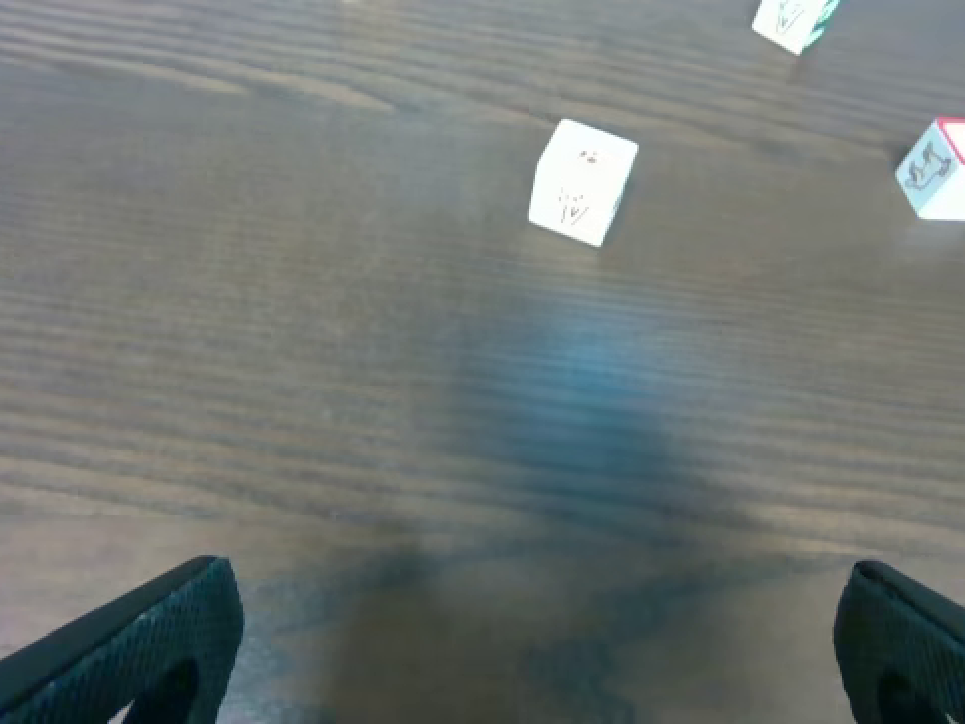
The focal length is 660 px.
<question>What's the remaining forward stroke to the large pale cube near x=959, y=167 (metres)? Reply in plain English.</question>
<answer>The forward distance from the fingertips along the approach axis to the large pale cube near x=959, y=167 is 0.202 metres.</answer>
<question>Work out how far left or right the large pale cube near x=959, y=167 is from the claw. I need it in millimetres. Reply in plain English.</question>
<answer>Lining my fingers up with the large pale cube near x=959, y=167 takes a sideways move of 174 millimetres right.</answer>
